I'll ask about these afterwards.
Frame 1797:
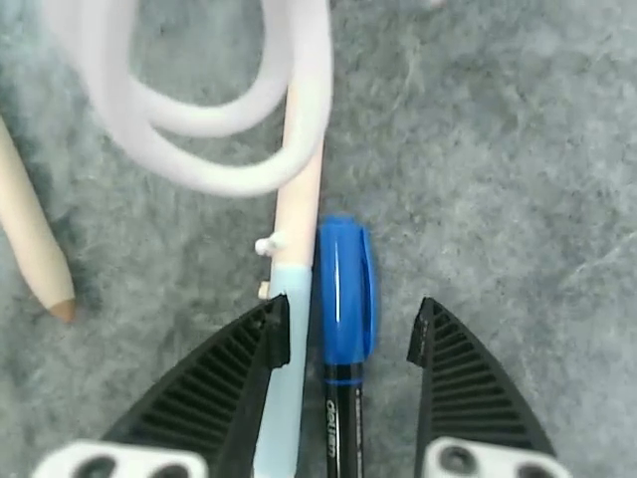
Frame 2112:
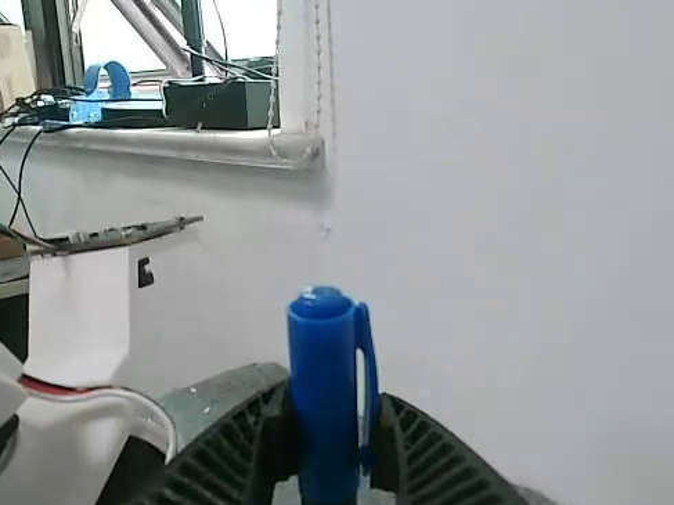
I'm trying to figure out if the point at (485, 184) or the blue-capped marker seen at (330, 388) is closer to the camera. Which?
the blue-capped marker seen at (330, 388)

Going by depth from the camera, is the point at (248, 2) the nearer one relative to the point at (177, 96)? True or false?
false

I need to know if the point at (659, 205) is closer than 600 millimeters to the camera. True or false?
true

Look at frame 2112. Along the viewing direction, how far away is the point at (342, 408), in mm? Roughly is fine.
120 millimeters

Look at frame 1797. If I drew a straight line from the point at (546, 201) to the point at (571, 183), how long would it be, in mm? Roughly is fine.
11 millimeters

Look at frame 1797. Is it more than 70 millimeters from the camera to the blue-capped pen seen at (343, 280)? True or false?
true

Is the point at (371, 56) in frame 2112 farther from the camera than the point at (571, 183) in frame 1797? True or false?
true

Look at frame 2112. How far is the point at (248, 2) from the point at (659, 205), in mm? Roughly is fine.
816 millimeters

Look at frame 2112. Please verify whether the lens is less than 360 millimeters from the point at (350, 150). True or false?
false

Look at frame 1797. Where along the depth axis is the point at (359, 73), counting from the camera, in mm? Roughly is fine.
145 millimeters

